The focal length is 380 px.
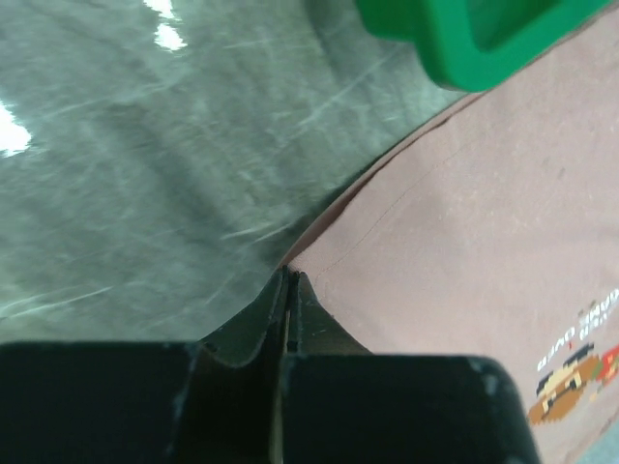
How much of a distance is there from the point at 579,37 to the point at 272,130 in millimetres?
176

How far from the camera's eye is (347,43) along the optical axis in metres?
0.154

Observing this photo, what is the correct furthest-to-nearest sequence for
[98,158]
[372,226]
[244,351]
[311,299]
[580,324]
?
[580,324] > [372,226] > [98,158] > [311,299] > [244,351]

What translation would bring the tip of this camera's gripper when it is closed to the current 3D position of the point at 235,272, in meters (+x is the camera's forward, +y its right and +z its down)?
(0.029, -0.028, 0.000)

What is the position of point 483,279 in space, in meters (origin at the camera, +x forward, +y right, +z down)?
(0.257, 0.120, 0.031)

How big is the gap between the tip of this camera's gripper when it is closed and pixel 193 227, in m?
0.048

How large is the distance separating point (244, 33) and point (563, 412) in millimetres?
532

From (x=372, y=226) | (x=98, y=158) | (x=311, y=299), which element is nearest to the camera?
(x=311, y=299)

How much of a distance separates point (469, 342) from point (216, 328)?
19.9cm

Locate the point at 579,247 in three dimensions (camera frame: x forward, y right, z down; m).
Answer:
(0.291, 0.211, 0.010)

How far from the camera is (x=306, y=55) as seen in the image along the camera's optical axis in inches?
5.89

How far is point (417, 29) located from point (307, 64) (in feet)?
0.187

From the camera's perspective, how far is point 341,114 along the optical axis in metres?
0.167

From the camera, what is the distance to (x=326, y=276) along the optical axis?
0.199m

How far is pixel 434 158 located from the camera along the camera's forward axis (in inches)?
7.75

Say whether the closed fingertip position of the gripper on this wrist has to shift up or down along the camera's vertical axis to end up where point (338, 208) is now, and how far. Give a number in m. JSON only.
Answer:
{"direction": "up", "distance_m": 0.031}

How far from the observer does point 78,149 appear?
0.130m

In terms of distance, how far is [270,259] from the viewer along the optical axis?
183 mm

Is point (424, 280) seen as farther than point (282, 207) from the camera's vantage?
Yes

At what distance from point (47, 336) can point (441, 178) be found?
19.9 centimetres

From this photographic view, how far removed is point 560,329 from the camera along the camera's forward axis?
0.341 meters

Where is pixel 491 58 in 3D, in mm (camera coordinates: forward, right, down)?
(110, 54, -52)

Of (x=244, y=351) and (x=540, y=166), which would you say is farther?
(x=540, y=166)

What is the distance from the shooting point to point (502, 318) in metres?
0.291

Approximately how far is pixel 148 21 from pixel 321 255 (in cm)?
12.2

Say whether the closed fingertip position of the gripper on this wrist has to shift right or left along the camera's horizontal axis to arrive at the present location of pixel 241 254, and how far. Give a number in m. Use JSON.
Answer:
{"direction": "left", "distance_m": 0.025}

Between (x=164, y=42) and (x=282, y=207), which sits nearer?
(x=164, y=42)
